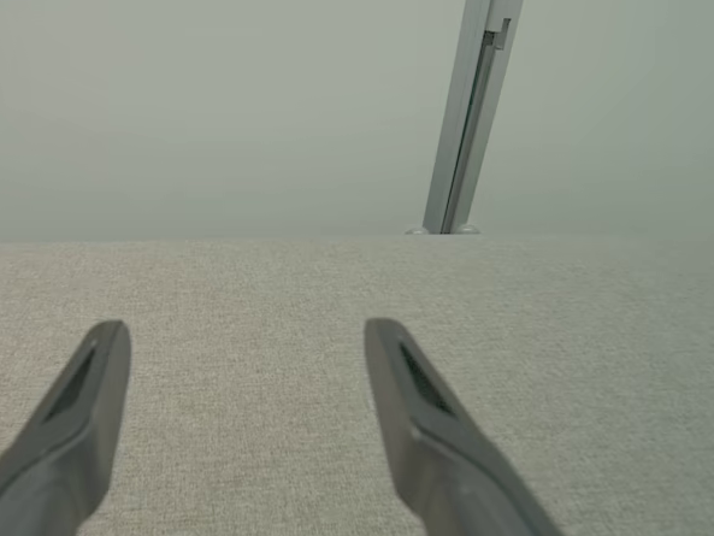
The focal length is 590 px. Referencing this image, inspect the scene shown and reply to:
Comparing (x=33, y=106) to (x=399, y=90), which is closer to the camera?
(x=33, y=106)

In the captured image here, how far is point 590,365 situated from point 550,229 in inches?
22.20

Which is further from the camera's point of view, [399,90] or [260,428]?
[399,90]

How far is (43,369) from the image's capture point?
0.287 m

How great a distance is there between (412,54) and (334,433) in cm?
55.2

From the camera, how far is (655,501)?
0.264 meters

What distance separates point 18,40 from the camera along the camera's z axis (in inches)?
23.55

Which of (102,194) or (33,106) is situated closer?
(33,106)

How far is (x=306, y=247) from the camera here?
0.464 meters

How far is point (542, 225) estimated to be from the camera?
0.873 metres

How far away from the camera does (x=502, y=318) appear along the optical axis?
0.379 metres

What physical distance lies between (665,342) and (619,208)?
557mm

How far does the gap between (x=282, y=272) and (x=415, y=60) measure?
1.340 feet

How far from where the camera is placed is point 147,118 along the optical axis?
671 mm

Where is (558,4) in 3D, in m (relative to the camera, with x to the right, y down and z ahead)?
(0.228, -0.303, 0.731)

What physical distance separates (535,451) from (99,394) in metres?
0.242

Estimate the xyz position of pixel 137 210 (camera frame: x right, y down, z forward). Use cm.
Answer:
(-27.6, -7.3, 72.0)

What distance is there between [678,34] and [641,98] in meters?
0.080

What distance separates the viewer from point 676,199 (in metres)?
0.897

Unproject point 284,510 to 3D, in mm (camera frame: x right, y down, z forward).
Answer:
(-29, 98, 232)

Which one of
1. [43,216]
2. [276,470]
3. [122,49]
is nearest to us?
[276,470]

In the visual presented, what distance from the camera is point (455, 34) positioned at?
28.20 inches

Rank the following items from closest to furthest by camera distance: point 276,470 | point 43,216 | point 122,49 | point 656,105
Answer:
point 276,470 → point 122,49 → point 43,216 → point 656,105
